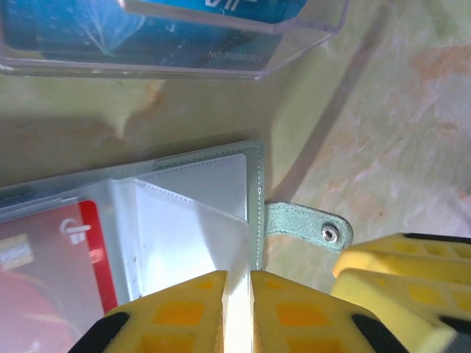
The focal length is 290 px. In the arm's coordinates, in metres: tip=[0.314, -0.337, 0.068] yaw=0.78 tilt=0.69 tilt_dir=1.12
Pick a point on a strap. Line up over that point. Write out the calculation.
Strap: pixel (326, 229)
Going straight down, the gripper lands at: (177, 219)
Error right in the picture ~ 0.073 m
Error up in the picture ~ -0.016 m
Picture right, in the arm's axes = (cos(yaw), sin(yaw)) = (cos(0.78), sin(0.78)) = (0.711, 0.703)
Picture up, in the arm's axes = (-sin(yaw), cos(yaw)) = (-0.703, 0.711)
Move = error right * picture right + error up * picture up = 0.073 * (0.711, 0.703) + (-0.016) * (-0.703, 0.711) = (0.063, 0.040) m
Goal = tip + move = (0.314, -0.337) + (0.063, 0.040) = (0.377, -0.297) m
Distance to move = sqrt(0.063**2 + 0.040**2) = 0.075 m
Lined up before moving (within 0.02 m)? 0.075 >= 0.02, so no
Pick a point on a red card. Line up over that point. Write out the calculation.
Red card: pixel (57, 290)
Going straight down, the gripper lands at: (177, 219)
Error right in the picture ~ -0.050 m
Error up in the picture ~ -0.015 m
Picture right, in the arm's axes = (cos(yaw), sin(yaw)) = (cos(0.78), sin(0.78)) = (0.711, 0.703)
Picture up, in the arm's axes = (-sin(yaw), cos(yaw)) = (-0.703, 0.711)
Move = error right * picture right + error up * picture up = -0.050 * (0.711, 0.703) + (-0.015) * (-0.703, 0.711) = (-0.025, -0.046) m
Goal = tip + move = (0.314, -0.337) + (-0.025, -0.046) = (0.289, -0.383) m
Distance to move = sqrt((-0.025)**2 + (-0.046)**2) = 0.052 m
Lined up before moving (within 0.02 m)? 0.052 >= 0.02, so no
